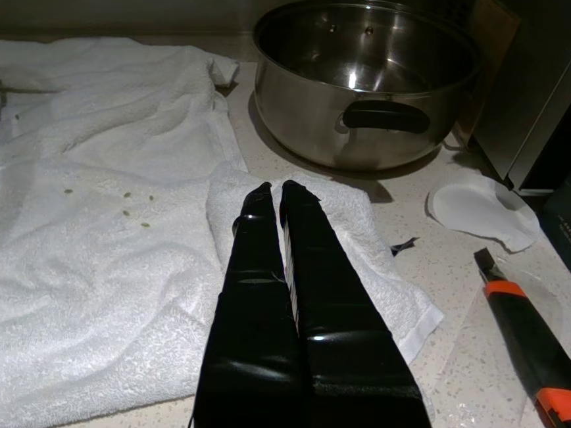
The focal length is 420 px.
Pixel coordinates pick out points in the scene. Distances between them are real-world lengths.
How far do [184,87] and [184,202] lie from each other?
212 millimetres

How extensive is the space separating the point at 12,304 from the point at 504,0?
0.55 metres

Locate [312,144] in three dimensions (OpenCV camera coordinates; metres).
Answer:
(0.028, -0.073, 0.455)

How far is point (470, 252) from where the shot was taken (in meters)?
0.41

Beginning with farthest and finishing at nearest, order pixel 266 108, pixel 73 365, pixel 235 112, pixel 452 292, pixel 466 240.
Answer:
1. pixel 235 112
2. pixel 266 108
3. pixel 466 240
4. pixel 452 292
5. pixel 73 365

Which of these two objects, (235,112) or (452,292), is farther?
(235,112)

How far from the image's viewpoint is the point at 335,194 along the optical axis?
1.115ft

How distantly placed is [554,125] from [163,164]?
1.234 ft

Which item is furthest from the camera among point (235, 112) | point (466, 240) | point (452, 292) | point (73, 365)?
point (235, 112)

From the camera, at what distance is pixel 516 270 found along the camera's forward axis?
401mm

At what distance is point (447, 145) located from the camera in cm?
53.5

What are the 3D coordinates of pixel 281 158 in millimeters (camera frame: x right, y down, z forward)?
(-5, -64, 496)

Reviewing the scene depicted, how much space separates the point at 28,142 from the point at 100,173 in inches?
3.87

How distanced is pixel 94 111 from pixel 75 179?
0.396ft

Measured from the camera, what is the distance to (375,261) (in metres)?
0.33

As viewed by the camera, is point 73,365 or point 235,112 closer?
point 73,365

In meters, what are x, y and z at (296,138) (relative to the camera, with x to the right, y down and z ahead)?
(0.011, -0.080, 0.462)

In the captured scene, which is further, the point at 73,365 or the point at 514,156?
the point at 514,156

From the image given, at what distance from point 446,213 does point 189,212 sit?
257 mm

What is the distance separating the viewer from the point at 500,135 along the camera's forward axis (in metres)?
0.46

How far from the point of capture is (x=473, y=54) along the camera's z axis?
0.47m

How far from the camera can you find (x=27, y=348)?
296 millimetres

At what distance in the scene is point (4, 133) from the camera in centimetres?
46.6
